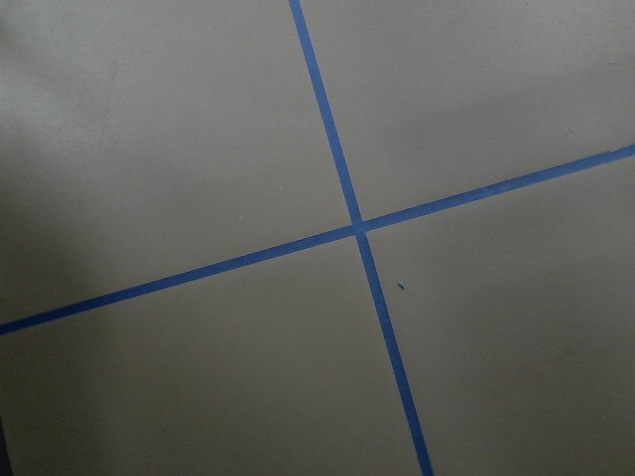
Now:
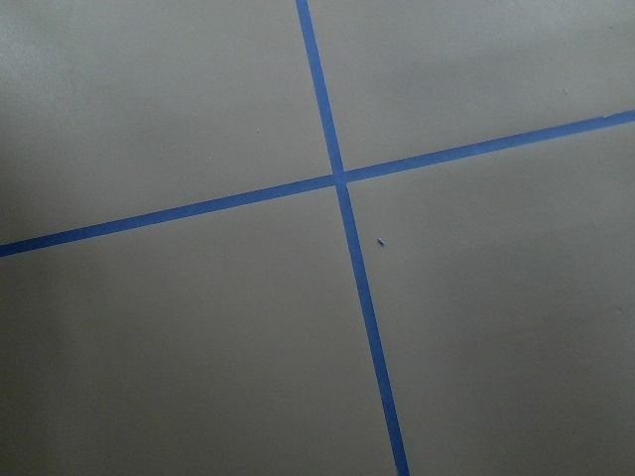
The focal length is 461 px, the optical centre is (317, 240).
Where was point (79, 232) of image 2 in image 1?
[129, 292]
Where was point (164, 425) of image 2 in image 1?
[214, 464]
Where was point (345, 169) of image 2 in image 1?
[364, 219]
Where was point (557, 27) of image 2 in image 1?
[558, 68]
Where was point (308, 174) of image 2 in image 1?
[329, 226]
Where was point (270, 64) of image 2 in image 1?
[288, 128]
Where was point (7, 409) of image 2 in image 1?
[77, 452]
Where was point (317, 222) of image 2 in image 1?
[341, 270]
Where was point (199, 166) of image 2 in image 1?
[231, 225]
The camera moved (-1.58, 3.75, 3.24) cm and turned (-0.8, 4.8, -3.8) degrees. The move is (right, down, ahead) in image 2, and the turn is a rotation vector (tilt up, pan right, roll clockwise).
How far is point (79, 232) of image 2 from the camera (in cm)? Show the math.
In image 1: (129, 292)
Lens distortion: small
With the camera's turn undone = (129, 292) rotated by (0.8, -4.8, 3.8) degrees = (80, 273)
Parallax in y = 273 - 232 = 41 px
Pixels from centre = 273 - 240 = 33 px
Depth = (focal length × move down - pixels from centre × move ahead) / parallax = (461 × 3.75 - 33 × 3.24) / 41 = (1728.75 - 106.92) / 41 = 1621.83 / 41 = 39.6 cm
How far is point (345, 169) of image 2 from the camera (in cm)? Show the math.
In image 1: (364, 219)
Lens distortion: small
With the camera's turn undone = (364, 219) rotated by (0.8, -4.8, 3.8) degrees = (327, 215)
Parallax in y = 215 - 169 = 46 px
Pixels from centre = 215 - 240 = -25 px
Depth = (focal length × move down - pixels from centre × move ahead) / parallax = (461 × 3.75 - (-25) × 3.24) / 46 = (1728.75 - (-81)) / 46 = 1809.75 / 46 = 39.3 cm
